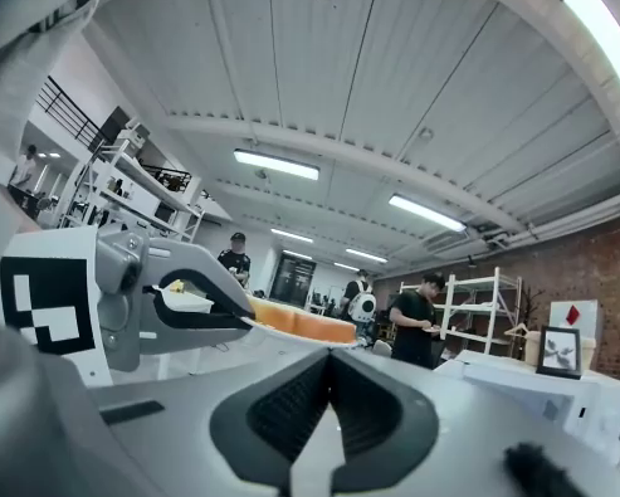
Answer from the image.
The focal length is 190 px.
Q: What's the distance to the surface at (228, 233) from the camera position?
A: ~5.01 meters
Q: How far away does the surface at (491, 214) sit from the point where this was shot?
A: ~1.96 meters
Q: Which of the two, the surface at (458, 312) or the surface at (506, 251), is further from the camera?
A: the surface at (458, 312)
Q: Estimate depth: the surface at (273, 212).
A: ~4.55 meters
Q: Tell me the distance from the camera to the surface at (312, 208).
A: ~3.88 meters
Q: Find the real distance, not the image one, between the surface at (458, 312) and the surface at (491, 214).
A: ~1.96 meters
Q: Depth to the surface at (320, 159), please.
A: ~2.46 meters
Q: If I drew a straight line from the surface at (312, 208) to the surface at (273, 212), how long would it be?
A: ~1.15 meters
